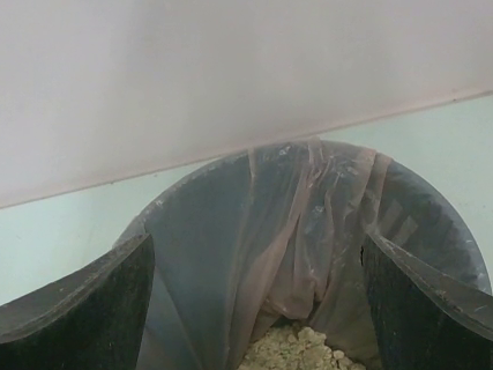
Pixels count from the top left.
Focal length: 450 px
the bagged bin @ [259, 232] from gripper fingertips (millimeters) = 208
